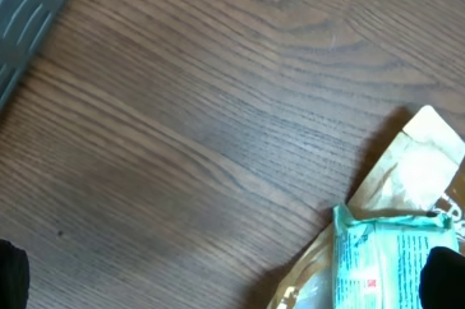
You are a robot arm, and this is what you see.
<question>Ignoring left-right and up-down, how far ahead of the fingers along the approach axis is the teal packet at x=382, y=245?
[A] 3in
[B] 8in
[C] 12in
[D] 5in</question>
<answer>[D]</answer>
<question>Relative to the hand, does the teal packet at x=382, y=245 fall on the left or right?
[A] left
[B] right</question>
<answer>[B]</answer>
